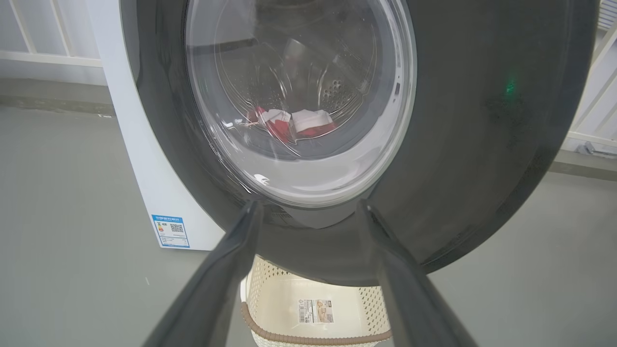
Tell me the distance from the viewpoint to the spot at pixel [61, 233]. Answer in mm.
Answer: The camera sees the spot at pixel [61, 233] at a depth of 616 mm.
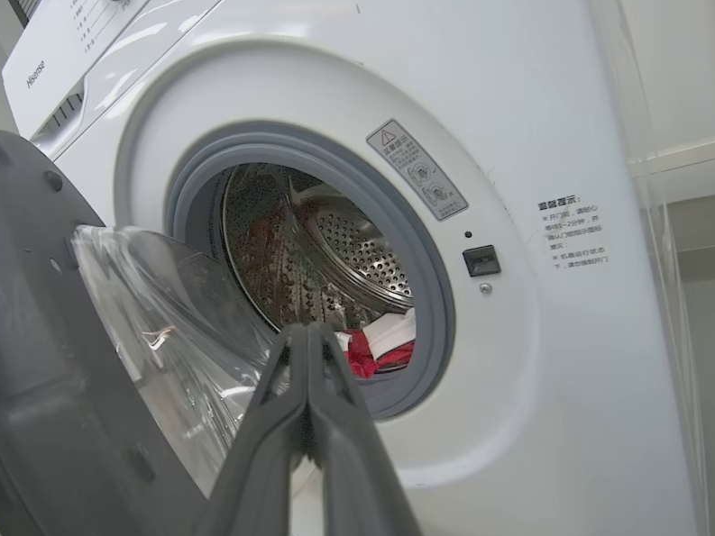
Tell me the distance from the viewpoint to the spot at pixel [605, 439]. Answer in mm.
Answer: The camera sees the spot at pixel [605, 439] at a depth of 340 mm.
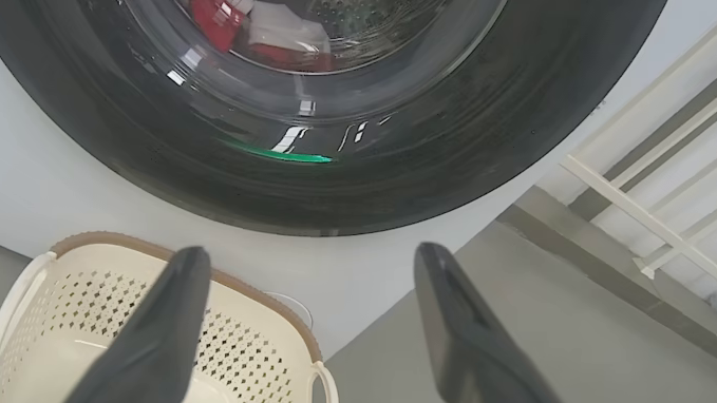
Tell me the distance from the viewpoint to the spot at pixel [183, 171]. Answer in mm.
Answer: The camera sees the spot at pixel [183, 171] at a depth of 416 mm.
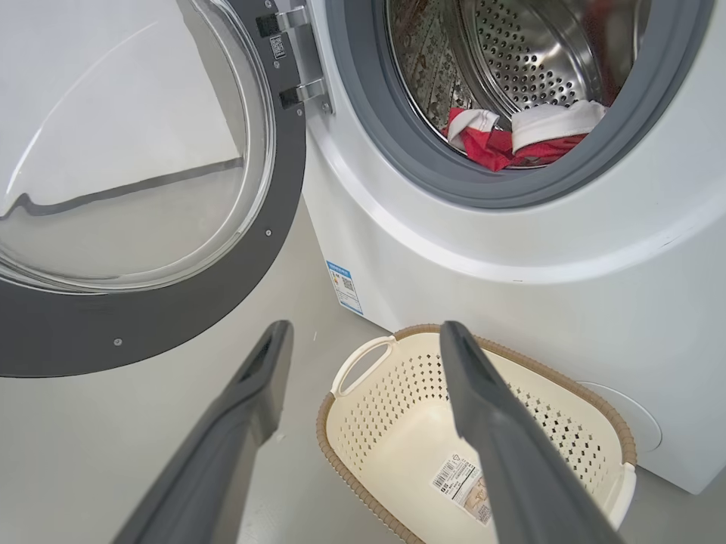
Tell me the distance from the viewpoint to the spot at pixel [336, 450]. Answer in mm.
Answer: The camera sees the spot at pixel [336, 450] at a depth of 419 mm.
